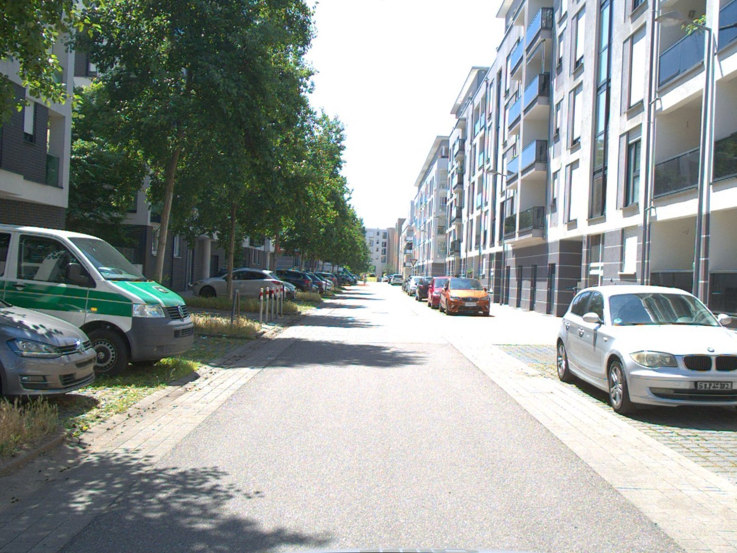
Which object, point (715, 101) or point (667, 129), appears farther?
point (667, 129)

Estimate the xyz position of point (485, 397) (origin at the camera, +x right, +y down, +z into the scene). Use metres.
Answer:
(1.49, 1.47, 9.43)

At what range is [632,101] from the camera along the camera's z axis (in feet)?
74.5

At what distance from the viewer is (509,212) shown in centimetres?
4241

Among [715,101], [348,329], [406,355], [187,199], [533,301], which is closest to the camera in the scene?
[406,355]

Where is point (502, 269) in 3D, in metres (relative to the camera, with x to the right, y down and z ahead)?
(7.73, -0.39, 42.68)

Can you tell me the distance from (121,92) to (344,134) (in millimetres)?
33382

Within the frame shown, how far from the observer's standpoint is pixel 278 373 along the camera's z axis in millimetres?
11304

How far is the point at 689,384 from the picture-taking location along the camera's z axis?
7.61m

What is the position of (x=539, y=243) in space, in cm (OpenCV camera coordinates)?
(790, -146, 3432)

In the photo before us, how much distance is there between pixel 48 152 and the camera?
26.3 meters

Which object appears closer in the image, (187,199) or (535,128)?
(187,199)

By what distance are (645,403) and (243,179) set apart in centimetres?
1168

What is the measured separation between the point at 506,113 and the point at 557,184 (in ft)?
49.0

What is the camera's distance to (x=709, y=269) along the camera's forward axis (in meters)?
16.8

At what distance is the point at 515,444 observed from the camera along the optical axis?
22.4ft

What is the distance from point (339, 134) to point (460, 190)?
17722 mm

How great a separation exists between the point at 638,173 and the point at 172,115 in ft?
44.6

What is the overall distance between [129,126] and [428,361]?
954 cm

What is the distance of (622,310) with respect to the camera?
444 inches

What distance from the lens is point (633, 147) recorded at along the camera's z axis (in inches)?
892

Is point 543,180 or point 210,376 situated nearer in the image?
point 210,376

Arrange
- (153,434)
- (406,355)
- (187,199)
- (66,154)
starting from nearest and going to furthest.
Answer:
1. (153,434)
2. (406,355)
3. (187,199)
4. (66,154)
